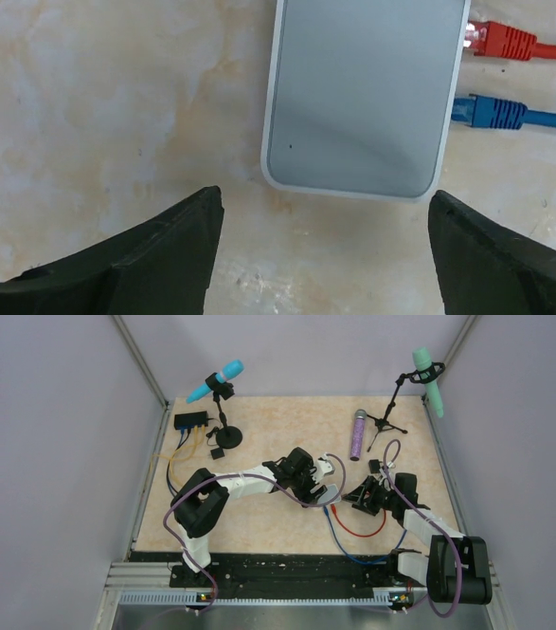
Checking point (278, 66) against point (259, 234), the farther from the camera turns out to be point (259, 234).
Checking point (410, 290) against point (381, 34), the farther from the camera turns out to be point (410, 290).
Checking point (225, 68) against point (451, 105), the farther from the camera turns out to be point (225, 68).
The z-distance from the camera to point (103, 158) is 17.9 centimeters.
